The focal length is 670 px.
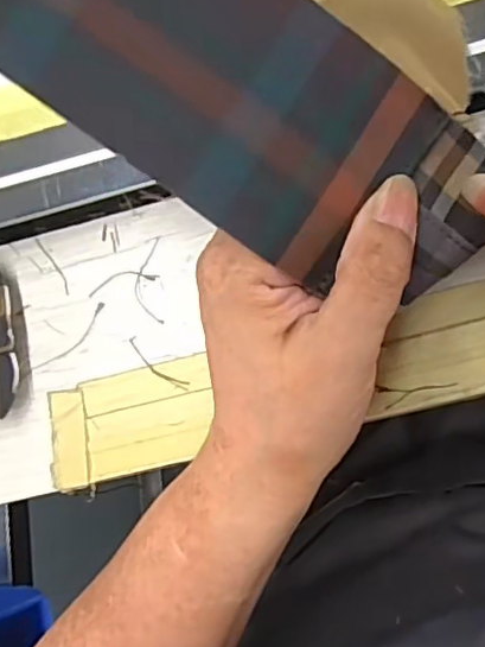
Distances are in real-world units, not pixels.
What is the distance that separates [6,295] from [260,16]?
0.551 ft

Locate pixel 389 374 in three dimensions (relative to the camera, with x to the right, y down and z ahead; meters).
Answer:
(0.062, 0.022, 0.267)

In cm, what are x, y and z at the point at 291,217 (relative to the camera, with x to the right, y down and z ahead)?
(1.6, -3.2, 20.7)

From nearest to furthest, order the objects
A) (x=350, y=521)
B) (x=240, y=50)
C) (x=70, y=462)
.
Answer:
(x=240, y=50)
(x=70, y=462)
(x=350, y=521)

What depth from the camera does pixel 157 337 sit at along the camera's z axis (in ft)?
0.973

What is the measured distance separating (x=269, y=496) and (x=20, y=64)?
0.151 m

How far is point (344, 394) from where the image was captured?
203 mm

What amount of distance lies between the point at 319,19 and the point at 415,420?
0.317 meters

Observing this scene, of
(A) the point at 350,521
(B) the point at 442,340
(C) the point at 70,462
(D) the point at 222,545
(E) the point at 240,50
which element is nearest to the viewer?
(E) the point at 240,50

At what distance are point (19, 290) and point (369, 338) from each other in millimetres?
181

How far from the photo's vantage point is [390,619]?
27.5cm

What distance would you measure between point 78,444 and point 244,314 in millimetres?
125

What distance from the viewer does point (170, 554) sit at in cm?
23.6

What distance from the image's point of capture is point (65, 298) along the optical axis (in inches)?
12.25

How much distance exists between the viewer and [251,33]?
20.5 centimetres

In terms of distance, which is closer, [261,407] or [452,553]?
[261,407]

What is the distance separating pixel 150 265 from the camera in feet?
0.989

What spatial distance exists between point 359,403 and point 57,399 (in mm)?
153

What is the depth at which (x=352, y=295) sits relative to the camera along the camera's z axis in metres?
0.196

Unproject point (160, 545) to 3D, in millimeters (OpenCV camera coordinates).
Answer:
(-28, 80, 240)

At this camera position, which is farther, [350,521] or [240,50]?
[350,521]

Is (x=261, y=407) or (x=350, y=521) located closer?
(x=261, y=407)

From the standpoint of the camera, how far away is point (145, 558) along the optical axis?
0.797ft
